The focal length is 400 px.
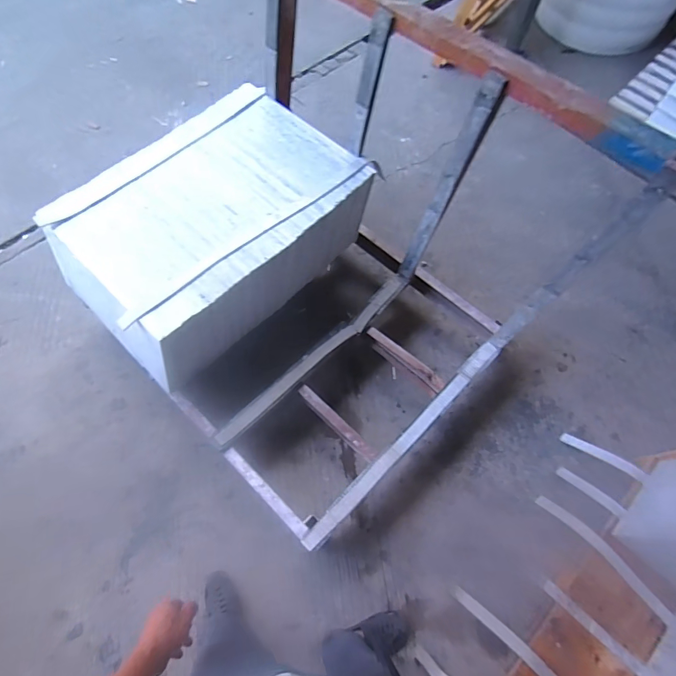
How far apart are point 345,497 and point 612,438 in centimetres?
109.5

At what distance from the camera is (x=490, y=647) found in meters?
1.23

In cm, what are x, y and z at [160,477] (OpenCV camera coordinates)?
(-64.0, 50.0, 132.9)

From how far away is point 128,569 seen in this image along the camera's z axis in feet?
3.96

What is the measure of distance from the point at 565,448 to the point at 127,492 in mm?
1602

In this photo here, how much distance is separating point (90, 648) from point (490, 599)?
4.265ft

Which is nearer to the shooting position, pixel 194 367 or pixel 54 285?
pixel 194 367

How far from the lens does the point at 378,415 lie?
151.6cm

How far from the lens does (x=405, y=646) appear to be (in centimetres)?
119.4

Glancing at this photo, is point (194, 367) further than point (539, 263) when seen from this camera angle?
No

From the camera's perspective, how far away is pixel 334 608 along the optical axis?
1173mm

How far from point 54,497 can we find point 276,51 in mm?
1716

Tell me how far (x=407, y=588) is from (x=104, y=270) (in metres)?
1.39

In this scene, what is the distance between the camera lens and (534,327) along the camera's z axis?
1.70 metres

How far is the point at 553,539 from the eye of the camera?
1.37m

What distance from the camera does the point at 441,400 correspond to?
1354mm

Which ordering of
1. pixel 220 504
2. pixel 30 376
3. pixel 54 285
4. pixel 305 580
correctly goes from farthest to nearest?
pixel 54 285
pixel 30 376
pixel 220 504
pixel 305 580

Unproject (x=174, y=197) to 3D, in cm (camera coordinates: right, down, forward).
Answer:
(-51.6, -43.4, 123.2)

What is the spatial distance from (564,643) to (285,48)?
2.08 meters

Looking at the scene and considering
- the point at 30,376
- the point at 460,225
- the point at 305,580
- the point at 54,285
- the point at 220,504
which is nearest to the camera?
the point at 305,580

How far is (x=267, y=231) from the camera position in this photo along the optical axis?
1.22 metres

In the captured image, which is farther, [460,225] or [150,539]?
[460,225]

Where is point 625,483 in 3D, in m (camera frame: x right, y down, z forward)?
(0.983, 0.511, 1.449)
